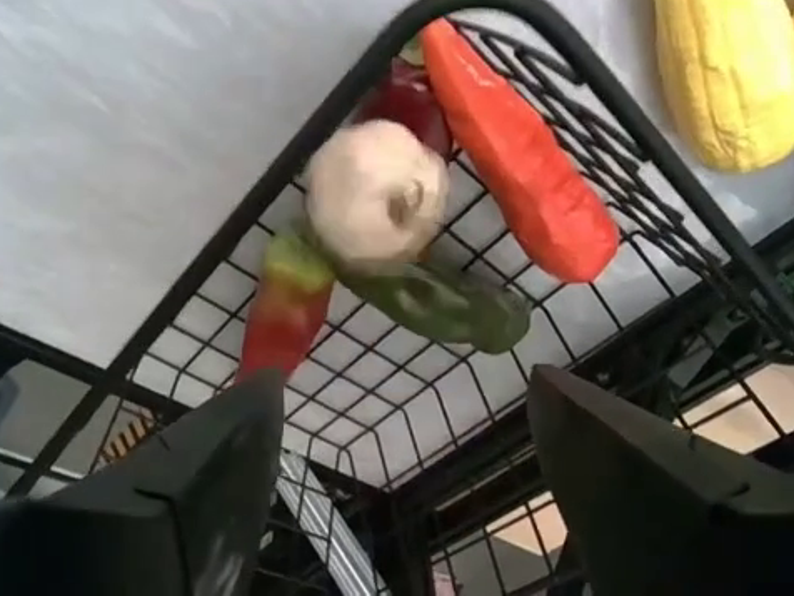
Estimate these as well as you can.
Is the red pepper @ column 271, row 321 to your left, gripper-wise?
yes

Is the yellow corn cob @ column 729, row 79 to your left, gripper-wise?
no

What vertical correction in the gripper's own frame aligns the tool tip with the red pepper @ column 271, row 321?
Move the gripper 4.9 cm down.

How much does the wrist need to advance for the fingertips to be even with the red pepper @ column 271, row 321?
Around 15.0 cm forward.

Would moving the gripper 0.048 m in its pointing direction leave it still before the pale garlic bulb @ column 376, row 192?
yes

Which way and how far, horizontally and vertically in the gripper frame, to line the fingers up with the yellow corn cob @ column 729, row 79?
You'd move 12.7 cm right and 6.2 cm up.

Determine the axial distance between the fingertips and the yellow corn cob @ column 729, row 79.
About 11.9 cm along the axis.

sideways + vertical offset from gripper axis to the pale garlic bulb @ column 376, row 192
You'd move 0.4 cm left and 2.4 cm up.

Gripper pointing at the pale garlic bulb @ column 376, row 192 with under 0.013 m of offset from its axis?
no

